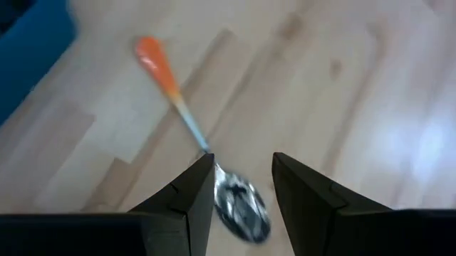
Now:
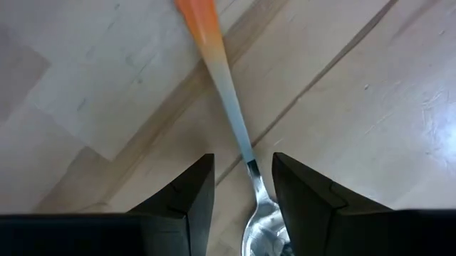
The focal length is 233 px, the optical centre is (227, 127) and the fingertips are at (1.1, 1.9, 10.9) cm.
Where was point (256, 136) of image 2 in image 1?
[206, 135]
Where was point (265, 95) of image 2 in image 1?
[206, 113]
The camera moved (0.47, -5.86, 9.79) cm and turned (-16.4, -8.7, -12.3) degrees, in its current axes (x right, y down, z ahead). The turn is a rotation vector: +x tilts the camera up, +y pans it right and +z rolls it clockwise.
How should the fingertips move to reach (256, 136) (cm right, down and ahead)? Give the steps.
Match in image 1: (206, 135)
Lens distortion: small
Without the rotation = (206, 135) rotated by (16.4, 8.7, 12.3) degrees = (247, 66)
Shift in y = 66 − 136 = -70 px
Pixels from centre = 66 − 127 = -61 px
Depth = (focal length × move down − pixels from centre × move ahead) / shift = (233 × (-5.86) − (-61) × 9.79) / (-70) = (-1365.38 − (-597.19)) / (-70) = -768.19 / (-70) = 11.0 cm
Right of the camera = (x − centre x) × depth / focal length = (256 − 227) × 11.0 / 233 = 1.4 cm
Down from the camera = (y − centre y) × depth / focal length = (136 − 127) × 11.0 / 233 = 0.4 cm
From the fingertips = (right, down, depth) − fingertips = (1.4, 0.4, 11.0) − (1.1, 1.9, 10.9) = (0.3, -1.5, 0.1) cm
Between the fingers? maybe
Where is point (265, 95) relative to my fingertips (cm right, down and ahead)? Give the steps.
Match in image 1: (206, 113)
Lens distortion: small
Without the rotation = (206, 113) rotated by (16.4, 8.7, 12.3) degrees = (252, 43)
Shift in y = 43 − 95 = -52 px
Pixels from centre = 43 − 127 = -84 px
Depth = (focal length × move down − pixels from centre × move ahead) / shift = (233 × (-5.86) − (-84) × 9.79) / (-52) = (-1365.38 − (-822.36)) / (-52) = -543.02 / (-52) = 10.4 cm
Right of the camera = (x − centre x) × depth / focal length = (265 − 227) × 10.4 / 233 = 1.7 cm
Down from the camera = (y − centre y) × depth / focal length = (95 − 127) × 10.4 / 233 = -1.4 cm
From the fingertips = (right, down, depth) − fingertips = (1.7, -1.4, 10.4) − (1.1, 1.9, 10.9) = (0.6, -3.3, -0.5) cm
Between the fingers? no
